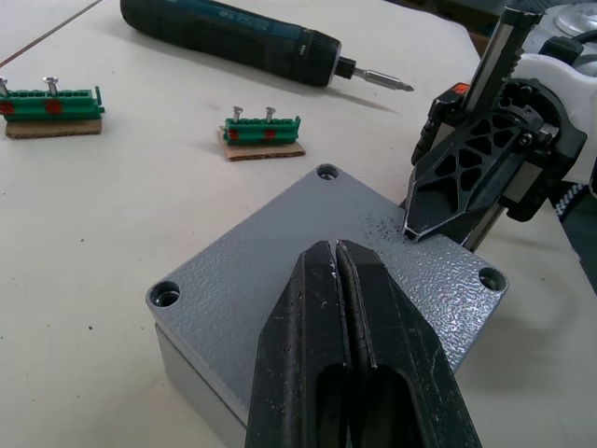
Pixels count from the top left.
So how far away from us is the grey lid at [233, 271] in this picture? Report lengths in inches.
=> 4.0 in
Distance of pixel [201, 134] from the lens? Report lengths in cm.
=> 22.2 cm
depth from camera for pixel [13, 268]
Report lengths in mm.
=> 140 mm
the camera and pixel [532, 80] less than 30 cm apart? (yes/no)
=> yes
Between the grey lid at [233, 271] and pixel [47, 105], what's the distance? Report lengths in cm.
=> 15.6 cm
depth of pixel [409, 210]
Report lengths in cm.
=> 12.0 cm
